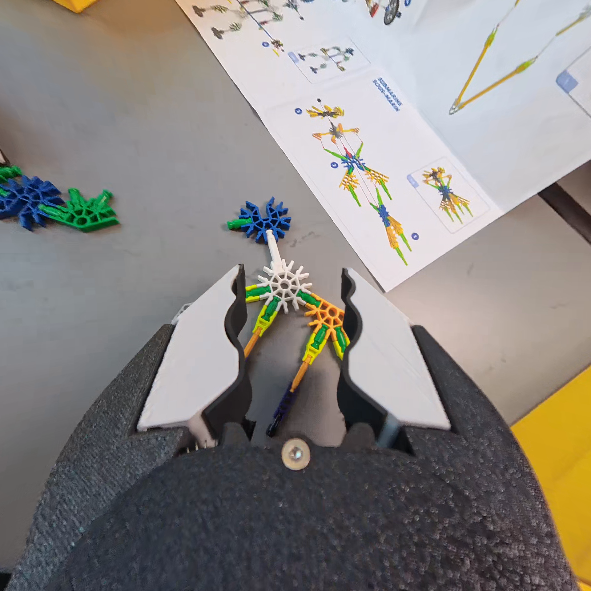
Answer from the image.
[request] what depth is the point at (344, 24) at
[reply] Somewhere near 26.0 centimeters.
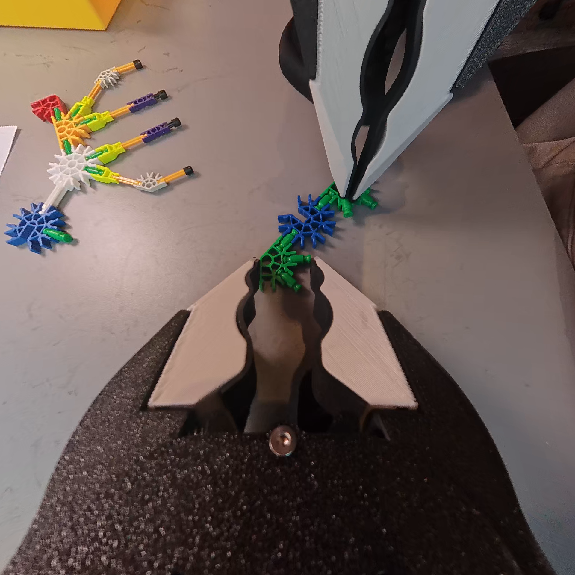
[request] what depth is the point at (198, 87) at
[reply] Somewhere near 20.4 centimeters.
